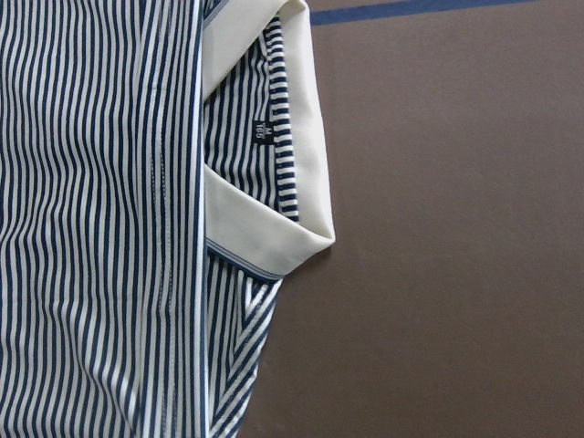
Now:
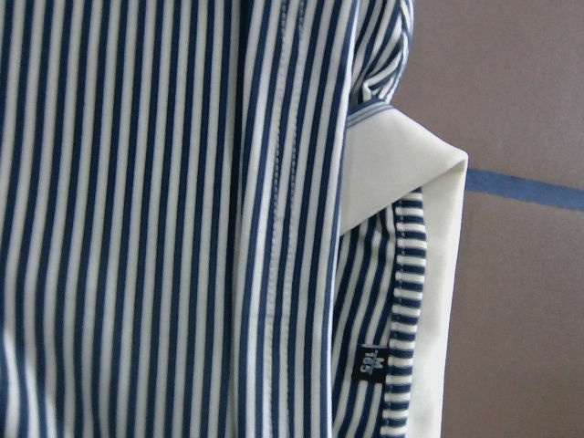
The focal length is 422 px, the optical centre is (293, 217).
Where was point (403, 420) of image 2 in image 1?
[291, 163]
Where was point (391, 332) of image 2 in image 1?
[272, 112]
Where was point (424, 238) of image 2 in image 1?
[281, 50]
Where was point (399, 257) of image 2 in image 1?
[269, 67]
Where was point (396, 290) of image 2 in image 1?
[272, 86]
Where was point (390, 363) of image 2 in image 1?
[275, 130]
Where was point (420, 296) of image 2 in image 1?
[285, 84]
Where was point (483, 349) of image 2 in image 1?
[359, 121]
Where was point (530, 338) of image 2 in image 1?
[397, 107]
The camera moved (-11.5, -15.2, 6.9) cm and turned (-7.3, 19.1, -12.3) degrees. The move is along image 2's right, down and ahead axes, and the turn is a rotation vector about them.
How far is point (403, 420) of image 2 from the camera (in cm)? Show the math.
In image 1: (291, 163)
Lens distortion: small
Without the rotation = (291, 163) rotated by (7.3, -19.1, 12.3) degrees = (163, 87)
Disparity in y = 87 − 420 = -333 px
Pixels from centre = 87 − 217 = -130 px
Depth = (focal length × move down − pixels from centre × move ahead) / disparity = (422 × (-15.2) − (-130) × 6.9) / (-333) = (-6414.4 − (-897)) / (-333) = -5517.4 / (-333) = 16.6 cm
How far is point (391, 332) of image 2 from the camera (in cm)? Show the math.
In image 1: (272, 112)
Lens distortion: small
Without the rotation = (272, 112) rotated by (7.3, -19.1, 12.3) degrees = (152, 25)
Disparity in y = 25 − 332 = -307 px
Pixels from centre = 25 − 217 = -192 px
Depth = (focal length × move down − pixels from centre × move ahead) / disparity = (422 × (-15.2) − (-192) × 6.9) / (-307) = (-6414.4 − (-1324.8)) / (-307) = -5089.6 / (-307) = 16.6 cm
